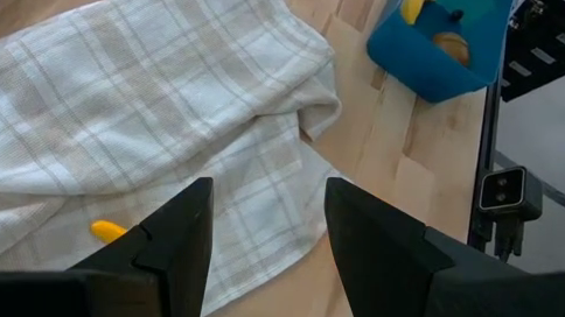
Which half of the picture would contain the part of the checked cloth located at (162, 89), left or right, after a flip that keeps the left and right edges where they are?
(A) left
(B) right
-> A
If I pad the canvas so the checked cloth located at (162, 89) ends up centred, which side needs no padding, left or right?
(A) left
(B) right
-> B
